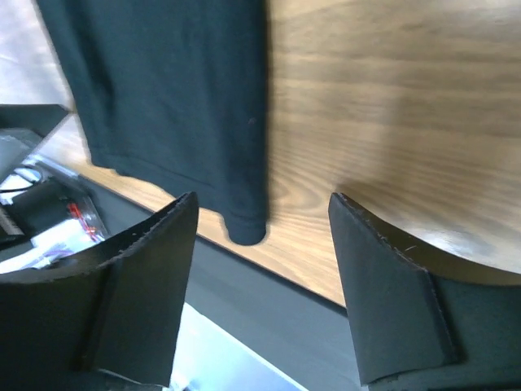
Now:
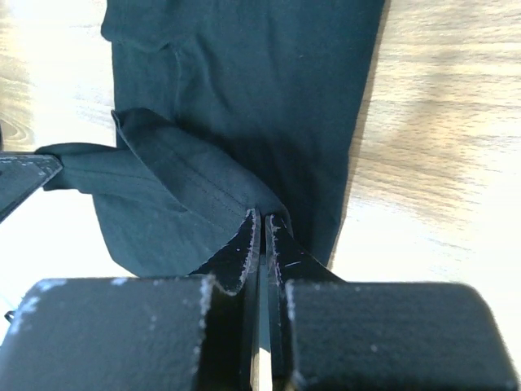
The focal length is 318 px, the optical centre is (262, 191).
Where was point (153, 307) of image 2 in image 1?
moved
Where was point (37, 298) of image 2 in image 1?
moved
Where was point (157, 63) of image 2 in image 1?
out of view
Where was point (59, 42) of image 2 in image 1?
out of view
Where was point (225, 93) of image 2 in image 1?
out of view
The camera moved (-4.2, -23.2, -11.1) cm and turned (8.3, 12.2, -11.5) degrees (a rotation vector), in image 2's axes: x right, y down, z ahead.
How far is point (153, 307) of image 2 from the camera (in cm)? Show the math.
Match in image 1: it moved, so can't triangulate
Estimated depth: about 3.4 cm
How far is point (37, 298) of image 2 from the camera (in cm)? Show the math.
Match in image 1: it moved, so can't triangulate
Estimated depth: about 3.4 cm
